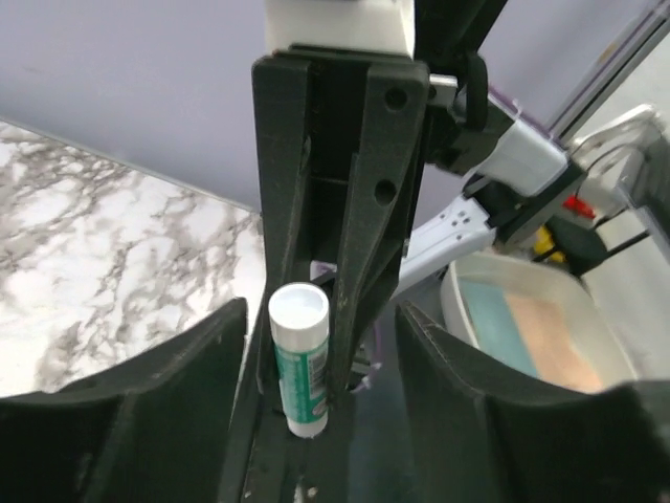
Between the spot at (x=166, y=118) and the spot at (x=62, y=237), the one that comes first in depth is the spot at (x=62, y=237).
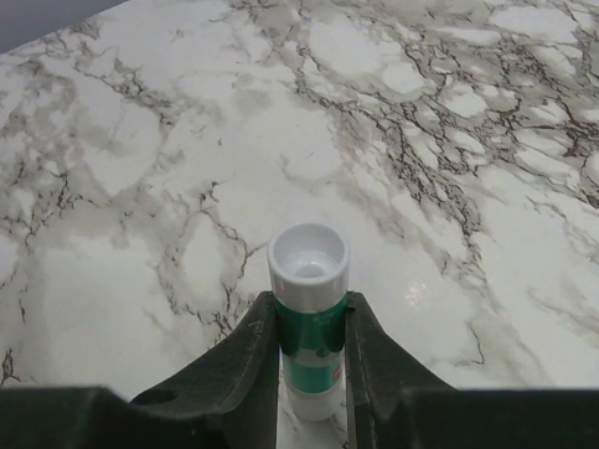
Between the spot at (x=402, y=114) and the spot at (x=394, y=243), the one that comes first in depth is the spot at (x=394, y=243).
